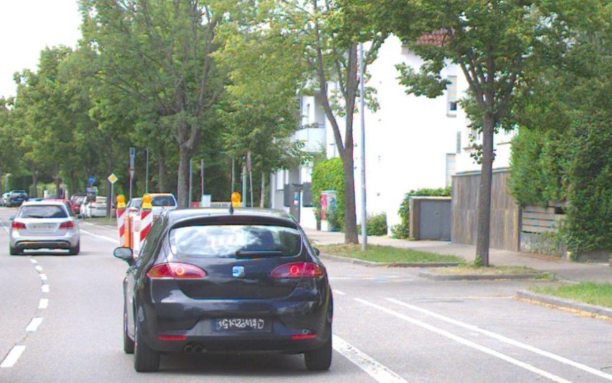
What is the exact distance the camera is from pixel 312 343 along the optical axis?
19.8m

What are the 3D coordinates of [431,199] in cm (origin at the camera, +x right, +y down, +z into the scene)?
(418, 28, 7969)

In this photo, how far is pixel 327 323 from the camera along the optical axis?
1976cm

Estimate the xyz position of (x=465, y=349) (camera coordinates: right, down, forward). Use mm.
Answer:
(1651, 1636, 24700)

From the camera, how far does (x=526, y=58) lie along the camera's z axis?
43506mm

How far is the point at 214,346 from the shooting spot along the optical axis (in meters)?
19.5

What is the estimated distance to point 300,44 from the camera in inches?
2551

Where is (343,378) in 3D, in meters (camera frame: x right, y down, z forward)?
(0.31, 1.57, 20.06)

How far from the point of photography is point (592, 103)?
44.6 m

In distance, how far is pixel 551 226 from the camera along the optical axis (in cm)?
5705

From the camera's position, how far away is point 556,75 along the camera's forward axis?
1853 inches

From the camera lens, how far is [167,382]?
19963mm
